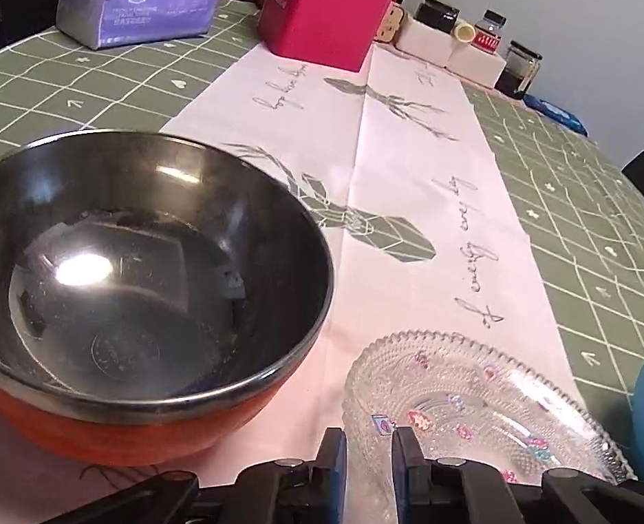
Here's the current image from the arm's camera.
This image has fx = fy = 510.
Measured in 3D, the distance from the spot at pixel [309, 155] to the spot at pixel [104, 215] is 225 millimetres.
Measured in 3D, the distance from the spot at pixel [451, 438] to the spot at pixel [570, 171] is 564 millimetres.
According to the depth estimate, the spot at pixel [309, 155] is 389 millimetres from the camera.
